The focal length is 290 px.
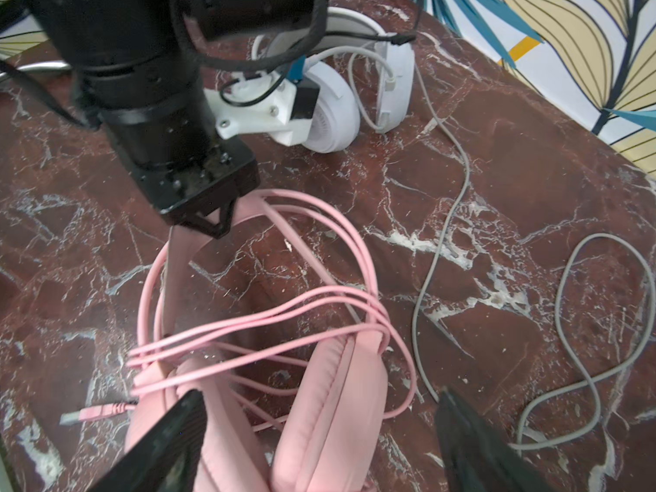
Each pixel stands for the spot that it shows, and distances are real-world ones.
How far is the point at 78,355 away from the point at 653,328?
579mm

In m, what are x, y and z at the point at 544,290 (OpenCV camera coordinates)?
(0.232, 0.045, 0.326)

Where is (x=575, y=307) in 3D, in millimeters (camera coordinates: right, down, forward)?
(261, 60, 322)

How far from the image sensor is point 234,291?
1.005 ft

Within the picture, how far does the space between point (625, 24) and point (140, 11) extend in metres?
0.503

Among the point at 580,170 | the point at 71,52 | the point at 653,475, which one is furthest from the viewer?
the point at 580,170

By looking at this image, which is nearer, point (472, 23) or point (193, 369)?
point (193, 369)

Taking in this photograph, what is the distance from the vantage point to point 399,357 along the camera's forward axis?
0.295 meters

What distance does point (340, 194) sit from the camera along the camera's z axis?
35.2cm

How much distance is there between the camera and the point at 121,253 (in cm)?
31.3

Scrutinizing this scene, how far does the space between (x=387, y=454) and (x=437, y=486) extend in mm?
47

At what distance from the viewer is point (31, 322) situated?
0.934 feet

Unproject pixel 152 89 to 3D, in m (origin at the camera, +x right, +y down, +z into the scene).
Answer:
(-0.087, -0.072, 0.139)

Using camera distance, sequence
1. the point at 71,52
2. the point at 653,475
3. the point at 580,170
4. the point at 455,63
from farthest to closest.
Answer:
the point at 455,63 → the point at 580,170 → the point at 653,475 → the point at 71,52

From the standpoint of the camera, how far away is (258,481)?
0.495 ft

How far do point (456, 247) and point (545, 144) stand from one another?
0.646 ft

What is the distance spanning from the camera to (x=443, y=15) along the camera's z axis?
484 mm

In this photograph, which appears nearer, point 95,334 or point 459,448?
point 459,448

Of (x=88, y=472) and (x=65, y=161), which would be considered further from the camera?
(x=65, y=161)

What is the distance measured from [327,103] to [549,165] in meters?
0.300

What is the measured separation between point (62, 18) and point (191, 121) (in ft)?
0.203

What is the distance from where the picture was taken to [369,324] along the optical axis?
0.200m

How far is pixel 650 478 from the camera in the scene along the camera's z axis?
274 millimetres
